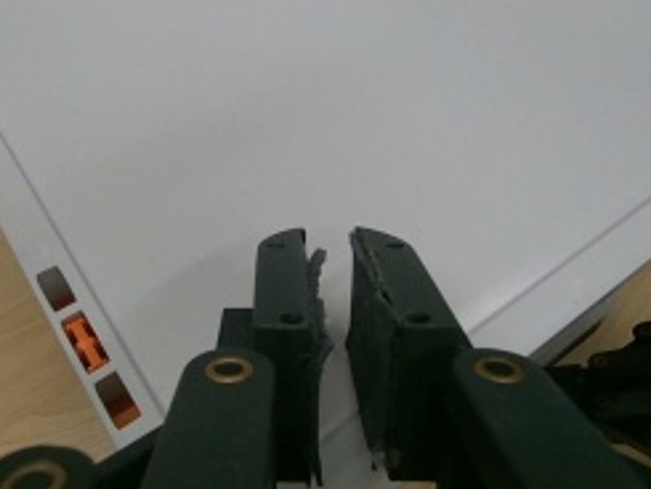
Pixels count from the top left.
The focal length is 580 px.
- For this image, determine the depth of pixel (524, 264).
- Around 106 millimetres.
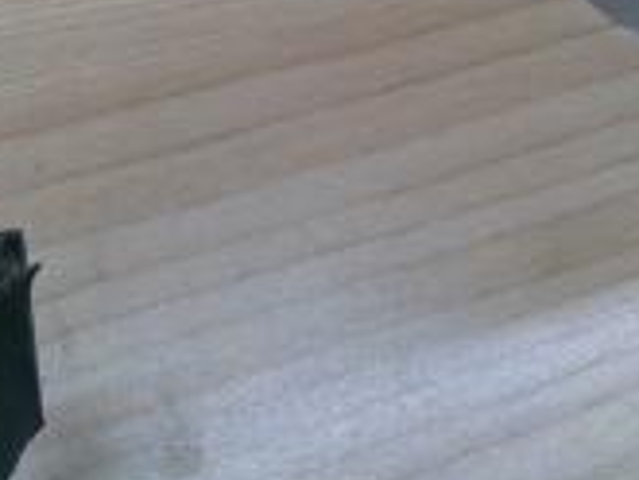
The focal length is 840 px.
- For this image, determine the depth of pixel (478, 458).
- Around 121 millimetres.
